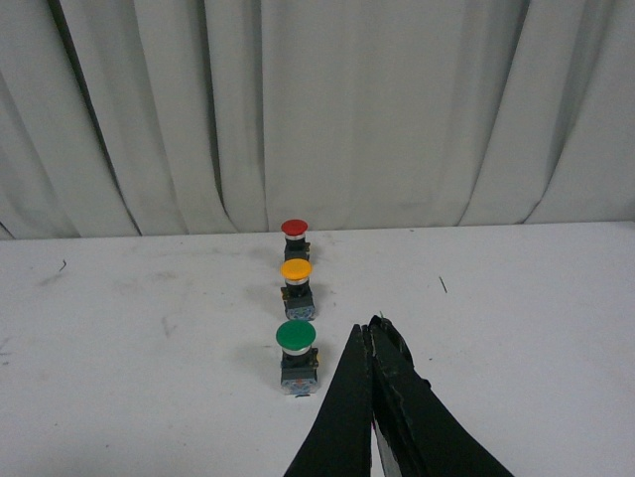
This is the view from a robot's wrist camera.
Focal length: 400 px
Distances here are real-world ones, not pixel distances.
range the point at (546, 445) to the point at (102, 184): 26.5 in
the yellow button @ (297, 286) z distance from camera: 18.5 in
nearer to lens (the point at (129, 429) / the point at (518, 98)): The point at (129, 429)
the point at (55, 352) camera depth: 18.4 in
the point at (180, 416) distance from viewpoint: 15.3 in
the point at (102, 184) camera depth: 24.7 in
depth at the point at (524, 149): 23.1 in
